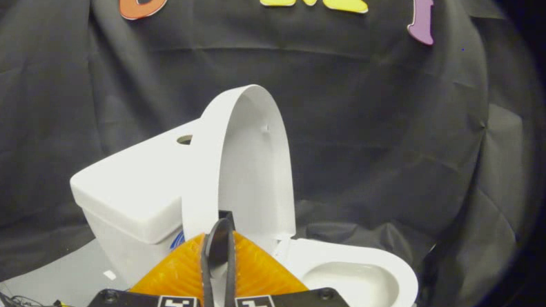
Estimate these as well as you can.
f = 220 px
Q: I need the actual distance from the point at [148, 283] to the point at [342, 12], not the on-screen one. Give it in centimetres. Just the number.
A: 90.3
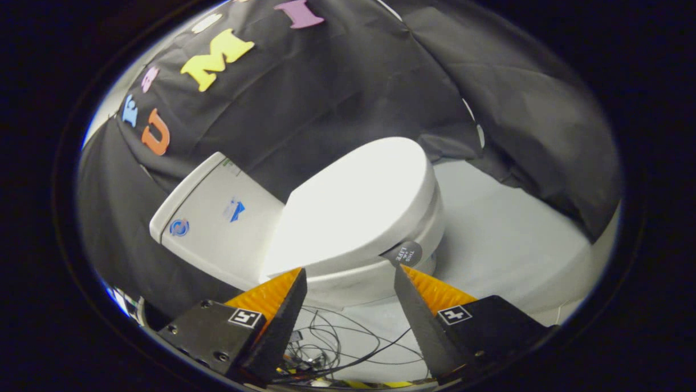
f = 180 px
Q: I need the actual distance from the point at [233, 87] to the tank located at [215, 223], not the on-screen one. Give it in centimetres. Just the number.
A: 77.1
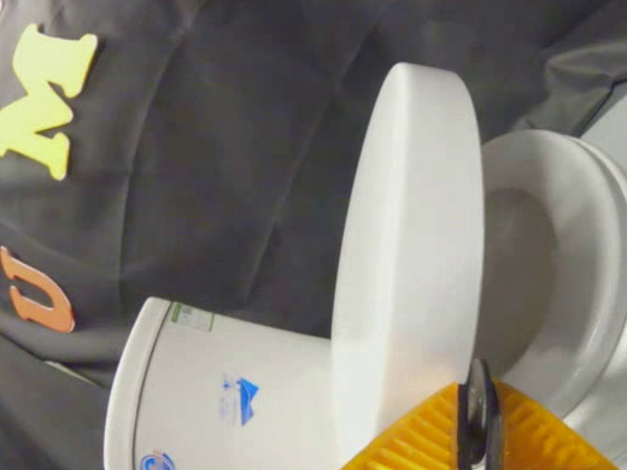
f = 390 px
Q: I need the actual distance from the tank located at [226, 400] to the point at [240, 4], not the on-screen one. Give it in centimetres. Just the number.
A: 82.2
